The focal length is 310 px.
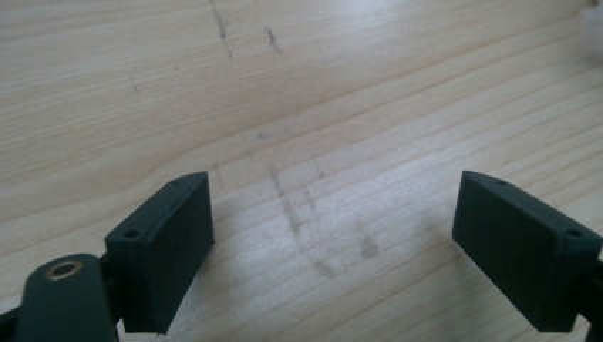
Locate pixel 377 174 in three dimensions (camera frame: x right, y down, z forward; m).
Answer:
(0.035, 0.002, 0.138)

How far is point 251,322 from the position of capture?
116 mm

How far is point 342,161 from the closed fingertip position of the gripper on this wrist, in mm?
29

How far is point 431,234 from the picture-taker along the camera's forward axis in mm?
131

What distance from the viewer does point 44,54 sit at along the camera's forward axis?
0.478ft

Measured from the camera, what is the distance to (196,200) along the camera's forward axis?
8.5cm

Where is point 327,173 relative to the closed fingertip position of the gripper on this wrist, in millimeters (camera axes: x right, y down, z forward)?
(2, -5, 24)

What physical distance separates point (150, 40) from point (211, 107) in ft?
0.164

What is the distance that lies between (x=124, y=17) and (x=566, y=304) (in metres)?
0.203

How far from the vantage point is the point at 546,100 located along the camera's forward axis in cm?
15.6

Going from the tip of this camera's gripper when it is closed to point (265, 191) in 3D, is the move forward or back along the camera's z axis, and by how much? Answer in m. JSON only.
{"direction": "forward", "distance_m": 0.020}

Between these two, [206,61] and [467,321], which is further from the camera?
[206,61]

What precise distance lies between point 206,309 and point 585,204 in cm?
17.1

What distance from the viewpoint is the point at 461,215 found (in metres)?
0.097

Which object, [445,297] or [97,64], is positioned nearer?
[445,297]

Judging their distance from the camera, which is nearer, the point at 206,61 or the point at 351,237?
the point at 351,237

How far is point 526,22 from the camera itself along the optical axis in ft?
0.568

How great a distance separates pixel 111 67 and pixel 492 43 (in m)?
0.197

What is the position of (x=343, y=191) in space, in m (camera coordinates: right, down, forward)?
(0.019, 0.009, 0.134)

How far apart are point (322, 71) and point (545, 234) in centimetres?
11.5

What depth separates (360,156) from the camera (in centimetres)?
14.0

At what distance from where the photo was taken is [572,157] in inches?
5.77

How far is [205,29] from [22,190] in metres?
0.109

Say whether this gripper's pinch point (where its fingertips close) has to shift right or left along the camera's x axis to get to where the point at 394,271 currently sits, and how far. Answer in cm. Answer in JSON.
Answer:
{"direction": "right", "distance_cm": 2.8}

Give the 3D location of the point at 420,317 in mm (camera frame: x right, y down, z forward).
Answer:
(47, 58, 120)
